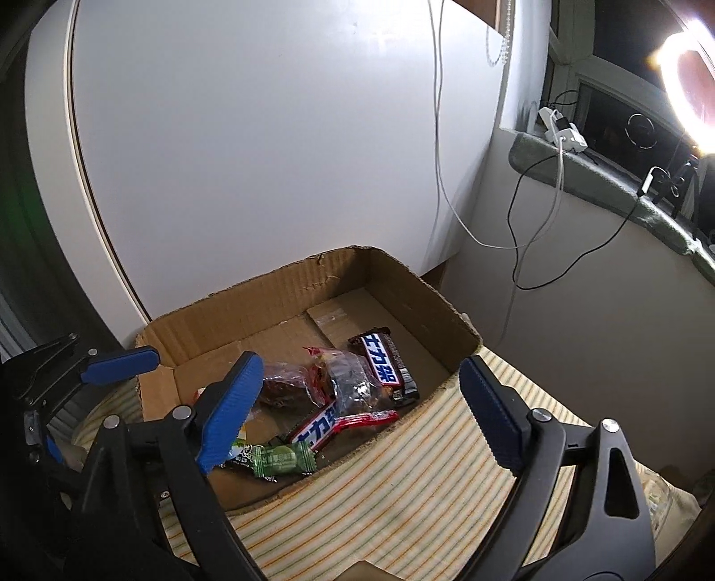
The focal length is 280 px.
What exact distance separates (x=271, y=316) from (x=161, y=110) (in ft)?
0.715

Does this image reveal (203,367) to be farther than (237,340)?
No

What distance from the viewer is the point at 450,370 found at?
248 mm

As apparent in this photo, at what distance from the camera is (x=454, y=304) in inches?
28.09

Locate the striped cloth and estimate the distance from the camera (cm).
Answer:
[402, 492], 16.6 cm

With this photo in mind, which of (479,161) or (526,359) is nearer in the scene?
(479,161)

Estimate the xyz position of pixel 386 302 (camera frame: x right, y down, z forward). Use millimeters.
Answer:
(30, 22, 305)

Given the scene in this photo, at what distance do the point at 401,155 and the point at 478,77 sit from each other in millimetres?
225

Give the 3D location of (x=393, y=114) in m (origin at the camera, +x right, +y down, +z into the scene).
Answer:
(0.040, -0.197, 0.280)

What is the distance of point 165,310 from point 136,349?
10.5 cm

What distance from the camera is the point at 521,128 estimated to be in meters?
0.512

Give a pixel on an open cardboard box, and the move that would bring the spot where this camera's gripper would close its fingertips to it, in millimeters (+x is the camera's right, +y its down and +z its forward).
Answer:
(250, 286), offset (-102, -32, 113)

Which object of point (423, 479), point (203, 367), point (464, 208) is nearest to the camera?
point (423, 479)

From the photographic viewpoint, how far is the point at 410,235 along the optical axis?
45.2 centimetres

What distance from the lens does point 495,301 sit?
23.78 inches

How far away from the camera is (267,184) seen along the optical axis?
0.765ft

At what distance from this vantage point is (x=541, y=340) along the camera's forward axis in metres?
0.530

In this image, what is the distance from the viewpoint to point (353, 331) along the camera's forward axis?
27.7cm

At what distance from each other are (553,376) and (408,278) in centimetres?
55.1
